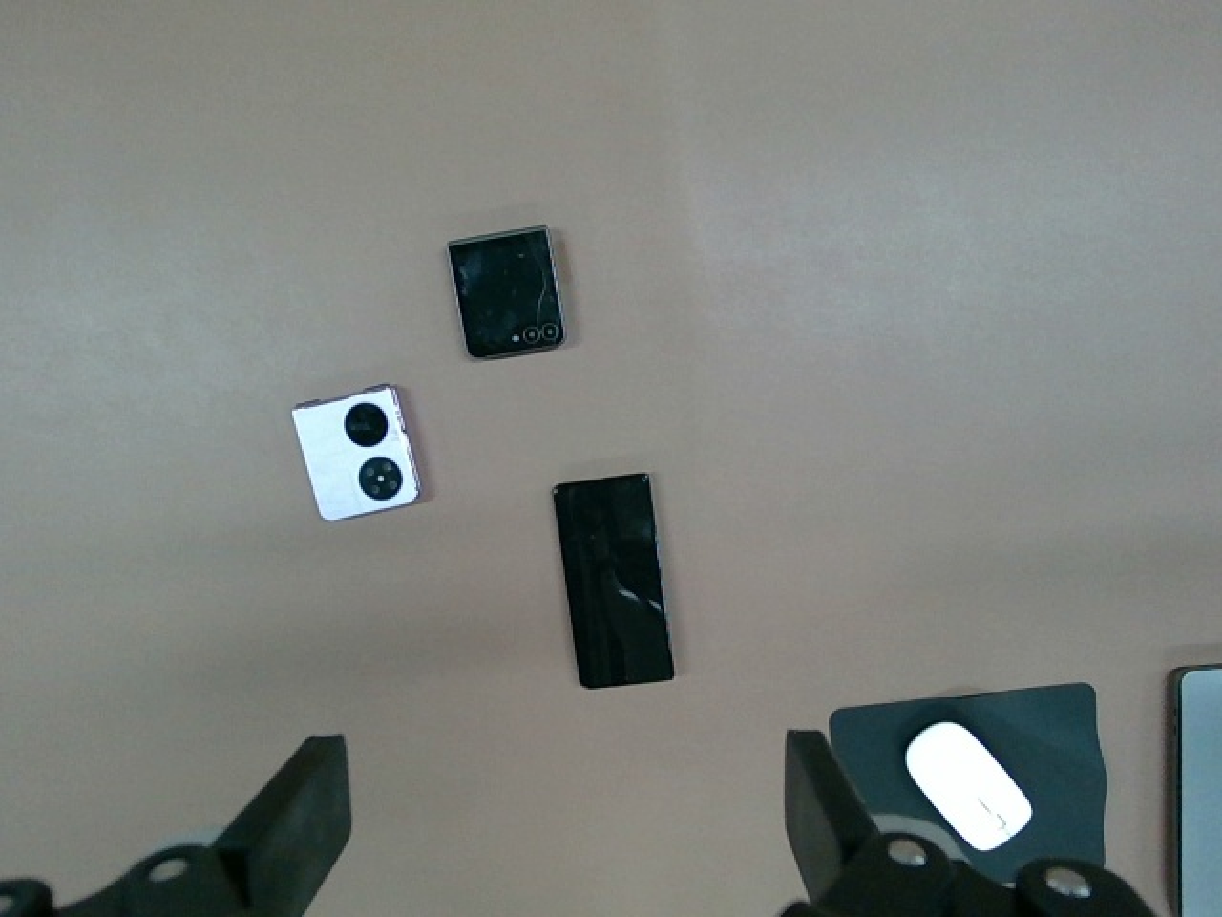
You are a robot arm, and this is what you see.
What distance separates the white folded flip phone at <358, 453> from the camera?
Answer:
53.2 centimetres
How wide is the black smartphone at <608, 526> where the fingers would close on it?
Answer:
7.0 centimetres
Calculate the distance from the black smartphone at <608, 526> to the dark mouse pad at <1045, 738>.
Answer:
37.6 centimetres
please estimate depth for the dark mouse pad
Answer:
56.6 centimetres
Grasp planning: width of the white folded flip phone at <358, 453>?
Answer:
7.7 centimetres
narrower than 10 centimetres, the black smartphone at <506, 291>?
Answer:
yes
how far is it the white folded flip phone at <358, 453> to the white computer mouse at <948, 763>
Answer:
49.2 centimetres
